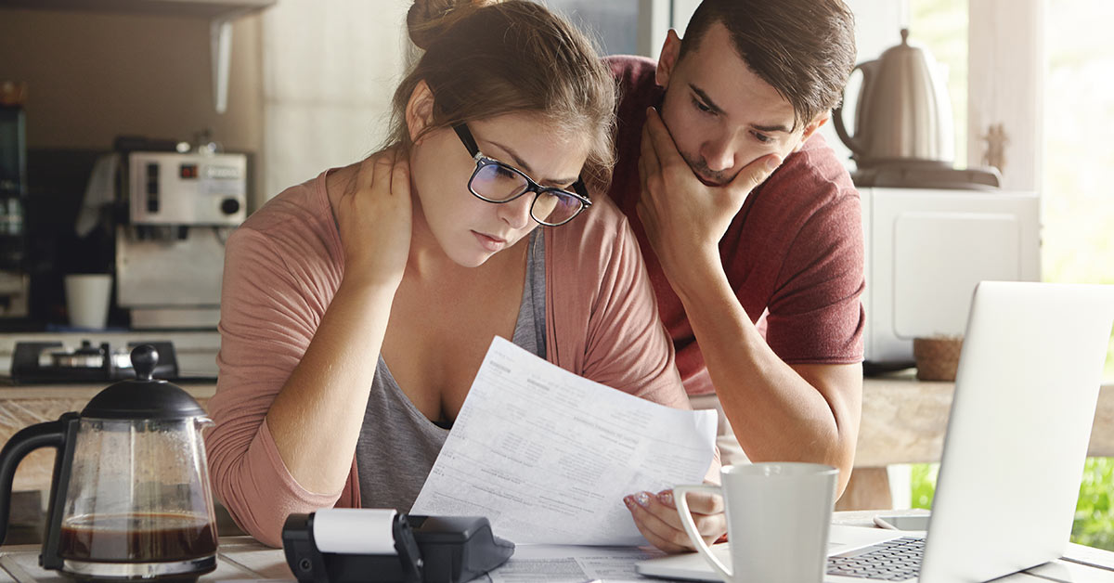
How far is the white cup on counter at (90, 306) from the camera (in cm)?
327.0
